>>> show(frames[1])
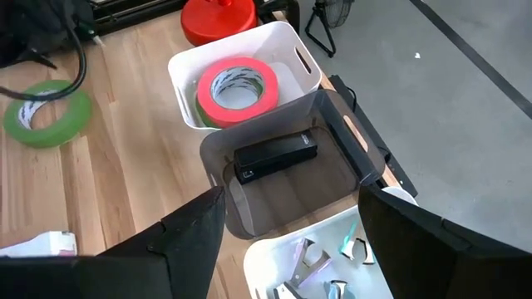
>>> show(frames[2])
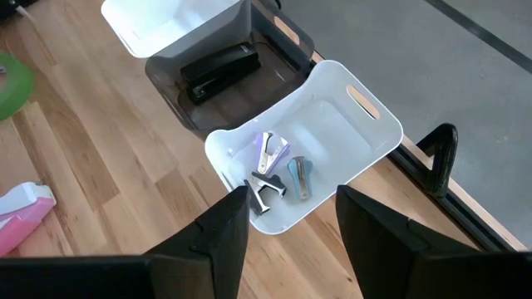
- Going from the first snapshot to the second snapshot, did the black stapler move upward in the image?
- yes
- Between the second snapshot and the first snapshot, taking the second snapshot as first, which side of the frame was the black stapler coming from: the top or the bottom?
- the top
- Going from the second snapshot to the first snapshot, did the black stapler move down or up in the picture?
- down
